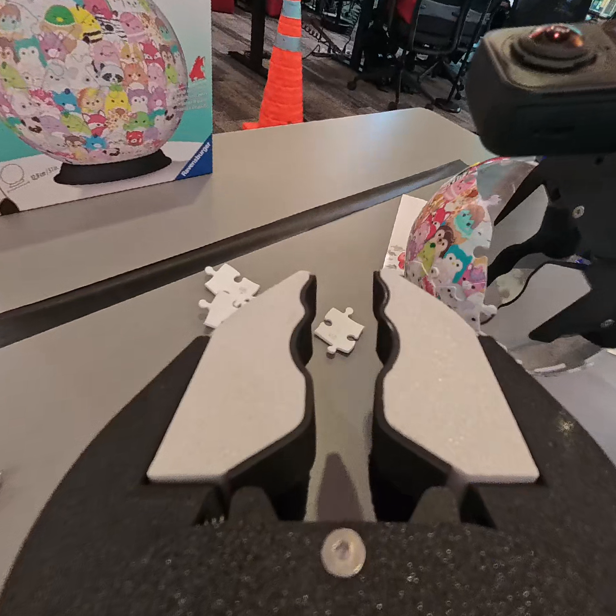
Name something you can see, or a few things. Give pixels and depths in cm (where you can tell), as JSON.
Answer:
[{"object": "paper sheet", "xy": [403, 238]}, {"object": "puzzle box", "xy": [71, 56], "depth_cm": 23.2}, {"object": "puzzle ball", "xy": [449, 243], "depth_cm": 17.2}]

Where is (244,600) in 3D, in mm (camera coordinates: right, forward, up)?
(-7, 47, -36)

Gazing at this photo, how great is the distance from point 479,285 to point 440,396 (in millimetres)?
108

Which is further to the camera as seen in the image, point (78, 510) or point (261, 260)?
point (261, 260)

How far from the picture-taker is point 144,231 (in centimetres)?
28.0

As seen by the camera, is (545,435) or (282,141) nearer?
(545,435)

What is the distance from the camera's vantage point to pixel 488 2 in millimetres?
2455

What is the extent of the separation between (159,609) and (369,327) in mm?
213

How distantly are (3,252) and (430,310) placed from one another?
0.266 m

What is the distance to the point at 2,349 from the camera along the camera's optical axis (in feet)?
0.665

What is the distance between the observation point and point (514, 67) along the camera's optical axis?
0.098 m

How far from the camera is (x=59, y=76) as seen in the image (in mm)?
235

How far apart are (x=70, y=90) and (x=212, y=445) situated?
0.269 m

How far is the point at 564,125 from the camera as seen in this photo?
0.098 meters

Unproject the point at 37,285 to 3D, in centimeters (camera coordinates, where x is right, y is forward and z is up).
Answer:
(-15.5, 23.4, 1.3)

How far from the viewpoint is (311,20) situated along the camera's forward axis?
4046 millimetres

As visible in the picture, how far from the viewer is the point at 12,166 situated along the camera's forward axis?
25.1 cm

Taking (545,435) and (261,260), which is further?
(261,260)
